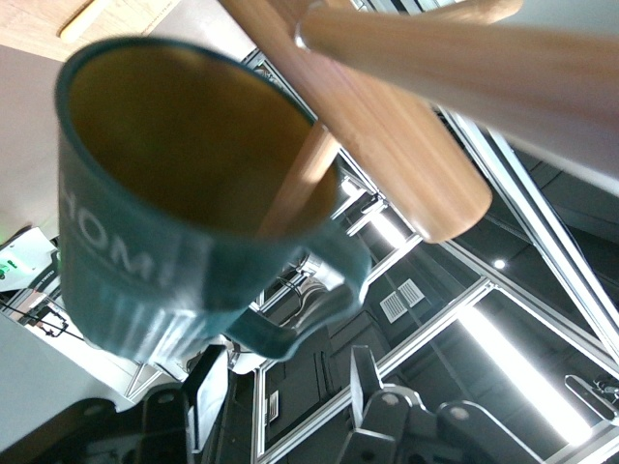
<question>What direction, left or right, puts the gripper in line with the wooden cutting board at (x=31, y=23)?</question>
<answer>left</answer>
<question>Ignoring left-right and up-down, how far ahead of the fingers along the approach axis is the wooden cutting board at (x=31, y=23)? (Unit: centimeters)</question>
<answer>approx. 22.6 cm</answer>
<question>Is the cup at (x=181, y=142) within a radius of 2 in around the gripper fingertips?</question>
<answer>no</answer>
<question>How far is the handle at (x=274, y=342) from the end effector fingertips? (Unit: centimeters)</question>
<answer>approx. 2.3 cm</answer>
